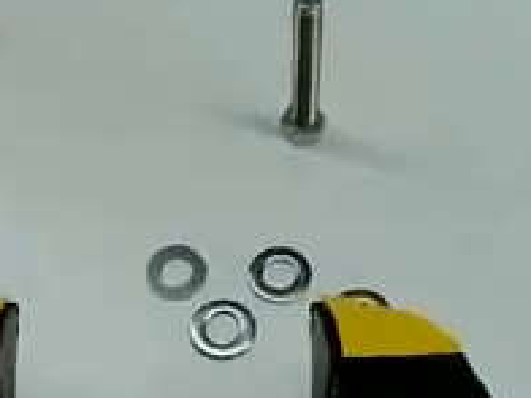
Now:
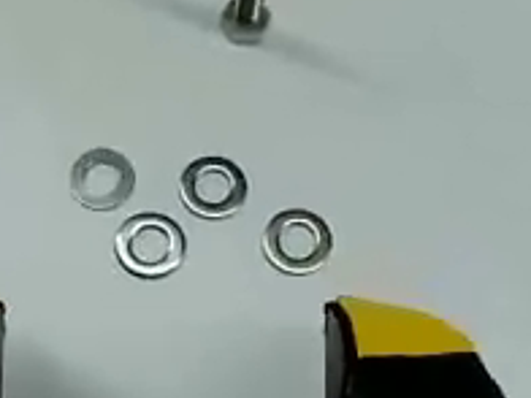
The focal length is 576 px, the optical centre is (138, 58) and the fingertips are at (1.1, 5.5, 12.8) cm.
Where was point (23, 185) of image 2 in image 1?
[100, 277]
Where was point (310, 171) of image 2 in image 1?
[370, 250]
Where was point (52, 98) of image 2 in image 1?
[126, 202]
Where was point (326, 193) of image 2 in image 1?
[384, 272]
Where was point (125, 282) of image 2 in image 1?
[200, 363]
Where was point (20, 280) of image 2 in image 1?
[100, 362]
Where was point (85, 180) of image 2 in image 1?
[160, 273]
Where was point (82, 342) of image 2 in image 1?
out of view
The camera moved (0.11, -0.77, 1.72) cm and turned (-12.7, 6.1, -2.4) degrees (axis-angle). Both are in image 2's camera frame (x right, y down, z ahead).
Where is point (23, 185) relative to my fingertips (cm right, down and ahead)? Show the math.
In image 1: (100, 277)
Lens distortion: too large to triangulate
Depth by eye ≈ 16.9 cm
Right of the camera ≈ -3.5 cm
Down from the camera ≈ 3.9 cm
Offset = (right, down, depth) − fingertips = (-3.5, 3.9, 16.9) − (1.1, 5.5, 12.8) = (-4.6, -1.6, 4.1) cm
If I closed now, would that point be between the fingertips? no
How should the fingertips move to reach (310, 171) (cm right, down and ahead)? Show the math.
In image 1: (370, 250)
Lens distortion: too large to triangulate
Depth by eye ≈ 16.5 cm
Right of the camera ≈ 5.1 cm
Down from the camera ≈ 3.4 cm
Offset = (right, down, depth) − fingertips = (5.1, 3.4, 16.5) − (1.1, 5.5, 12.8) = (4.0, -2.1, 3.7) cm
If I closed now, would that point be between the fingertips? no
